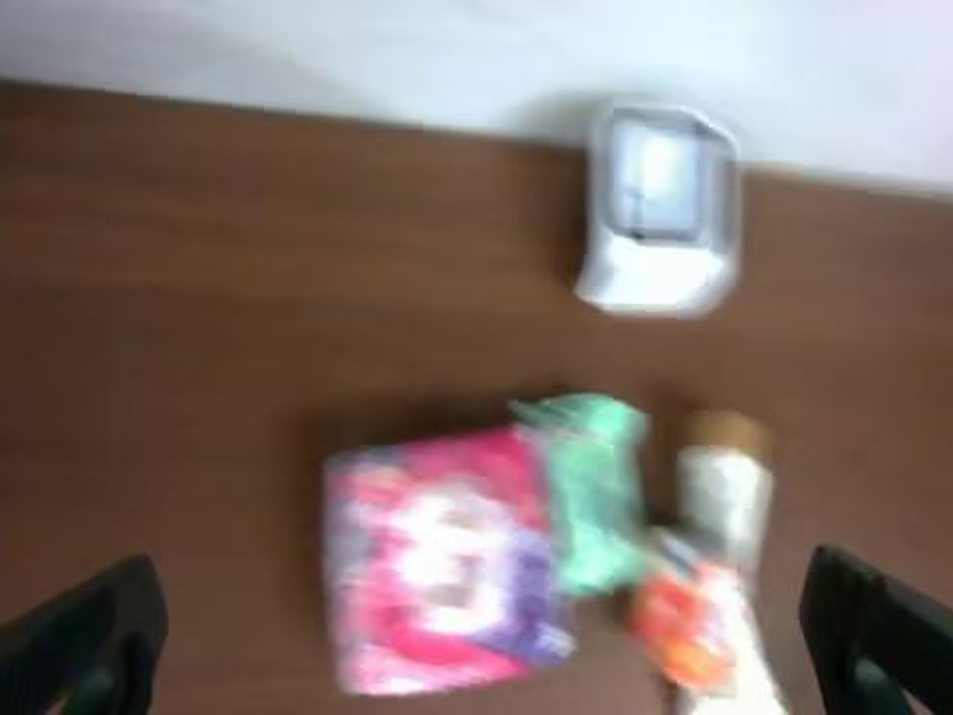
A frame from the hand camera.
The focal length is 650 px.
Scanning the camera image from right to left, does the white barcode scanner at 660,205 show up earlier than the gripper?
yes
I want to add a text label beside the teal packet at 590,487 on its side away from the gripper. Should it go to the right or left of the teal packet at 590,487?
right
Zoomed in at the bottom of this image and scrolling up, which of the white barcode scanner at 660,205 or the teal packet at 590,487 comes into view first?
the teal packet
